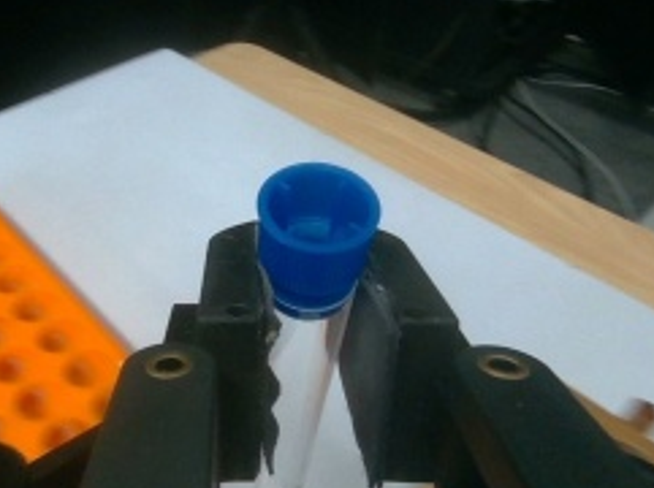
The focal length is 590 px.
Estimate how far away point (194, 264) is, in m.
0.35
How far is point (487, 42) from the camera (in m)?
1.50
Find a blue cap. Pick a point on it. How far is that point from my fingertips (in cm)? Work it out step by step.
Where the fingertips would meet: pixel (289, 288), depth ≈ 11.2 cm
Blue cap: pixel (318, 204), depth ≈ 7.2 cm
Forward = object depth - fingertip depth = 7.2 - 11.2 = -4.0 cm
Right of the fingertips ≈ 0.0 cm
Down from the fingertips ≈ -1.3 cm
Distance = √(forward² + right² + down²) = √((-4.0)² + 0.0² + (-1.3)²) = 4.2 cm
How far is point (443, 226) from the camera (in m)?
0.38
